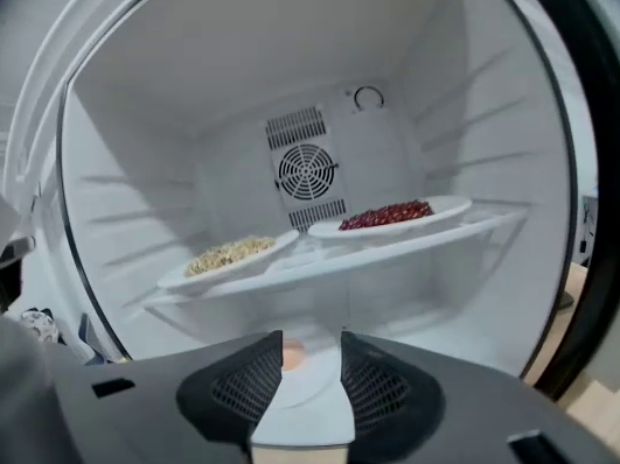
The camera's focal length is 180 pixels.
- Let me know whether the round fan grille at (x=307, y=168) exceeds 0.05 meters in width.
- yes
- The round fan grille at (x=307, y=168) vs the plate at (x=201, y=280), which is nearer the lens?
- the plate
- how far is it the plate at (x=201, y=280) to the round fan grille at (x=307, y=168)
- Close to 20.7 centimeters.
